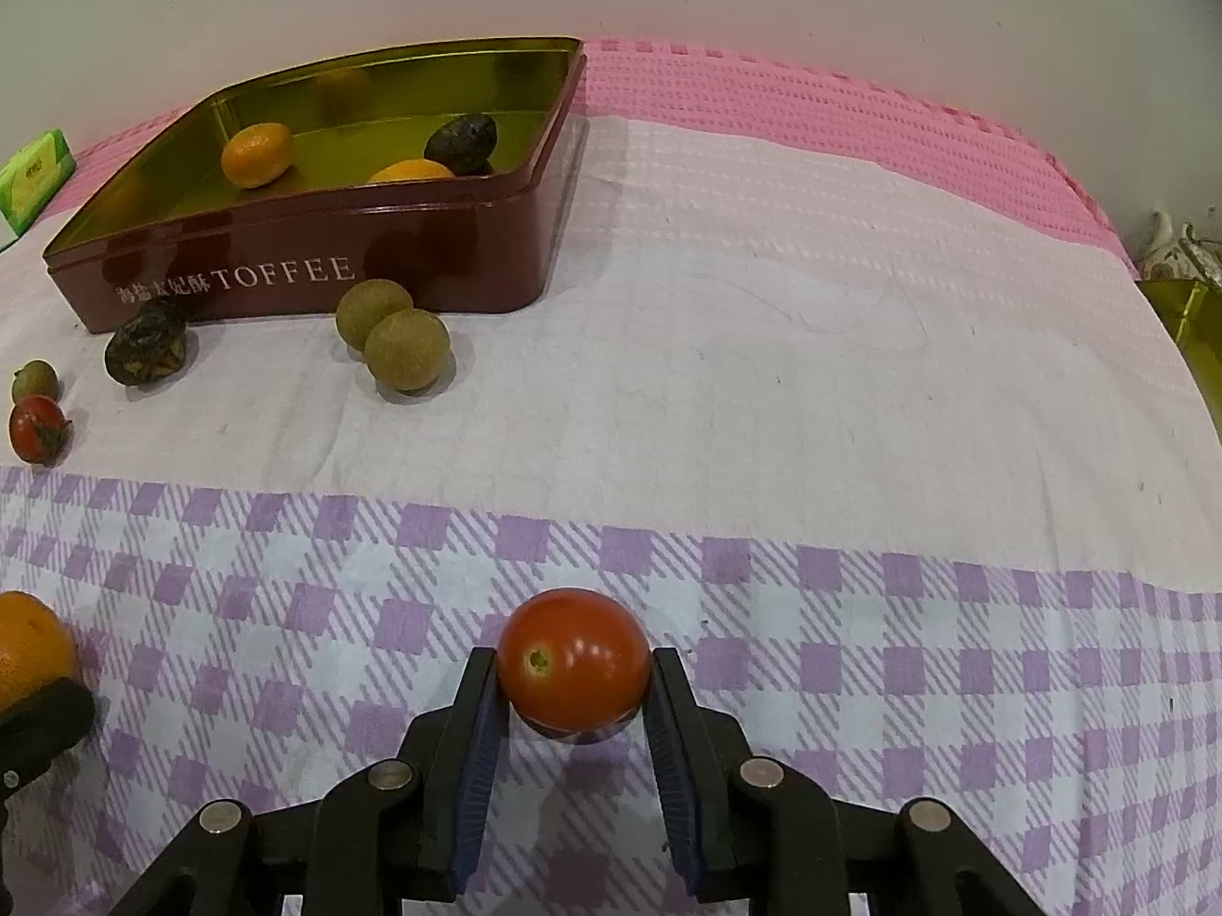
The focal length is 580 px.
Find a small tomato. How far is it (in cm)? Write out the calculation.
Position in the image: (573, 659)
Edges: (496, 666), (650, 666)
Apparent size = 650 - 496 = 154 px
Real size ~ 2.9 cm
Distance from the camera = focal length * real size / apparent size = 580 * 2.9 / 154 = 10.9 cm
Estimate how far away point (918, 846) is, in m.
0.058
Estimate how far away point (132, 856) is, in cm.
10.1
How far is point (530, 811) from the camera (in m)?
0.114
